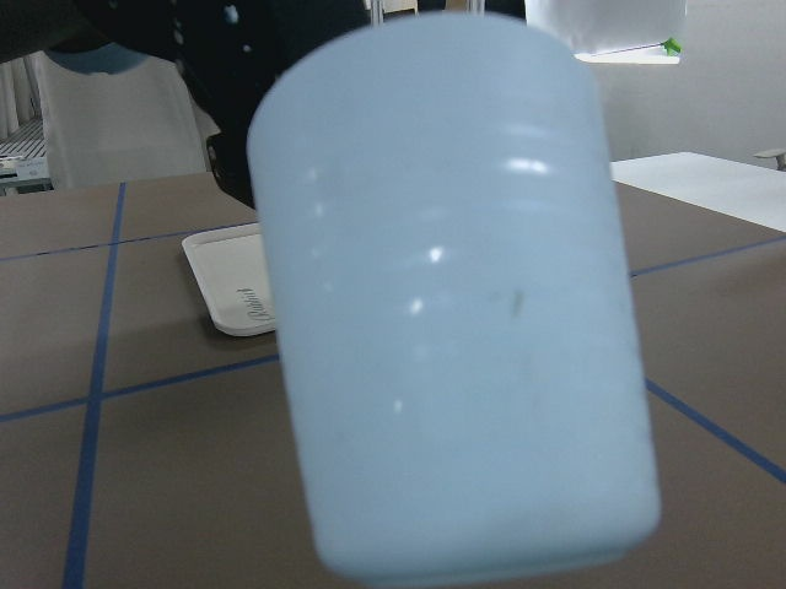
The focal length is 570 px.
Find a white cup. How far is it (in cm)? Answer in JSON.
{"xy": [430, 156], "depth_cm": 9.7}
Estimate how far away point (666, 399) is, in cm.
41.7
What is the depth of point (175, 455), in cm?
38.2
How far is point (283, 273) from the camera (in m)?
0.110
